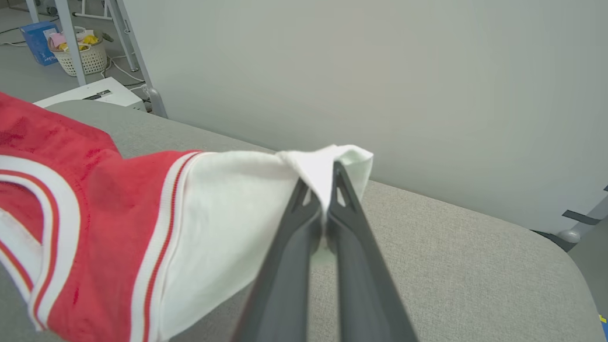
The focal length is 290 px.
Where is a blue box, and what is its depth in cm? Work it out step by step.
Pixel: (38, 42)
Edge pixels: (37, 22), (48, 65)
Apparent span = sqrt((48 - 37)**2 + (65 - 22)**2) = 44 px
Physical span ~ 22.7 cm
Depth = focal length * physical span / apparent span = 290 * 22.7 / 44 = 149.6 cm
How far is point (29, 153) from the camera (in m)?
0.20
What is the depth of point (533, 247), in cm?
43.5
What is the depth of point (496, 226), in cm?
46.5
